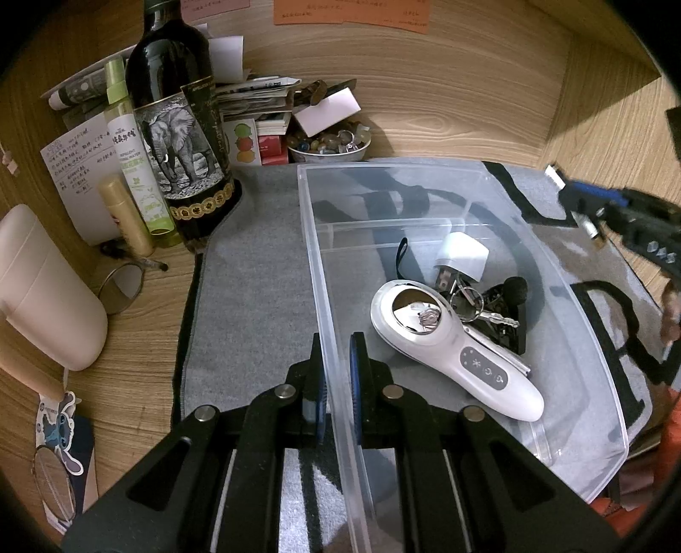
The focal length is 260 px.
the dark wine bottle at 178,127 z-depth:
136 mm
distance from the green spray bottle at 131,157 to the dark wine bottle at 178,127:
78 mm
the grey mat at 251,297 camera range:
196 mm
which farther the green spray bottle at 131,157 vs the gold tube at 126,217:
the gold tube
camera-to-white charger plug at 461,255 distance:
179 mm
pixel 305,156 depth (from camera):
274 mm
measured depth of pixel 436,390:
156 mm
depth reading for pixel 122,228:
200 mm
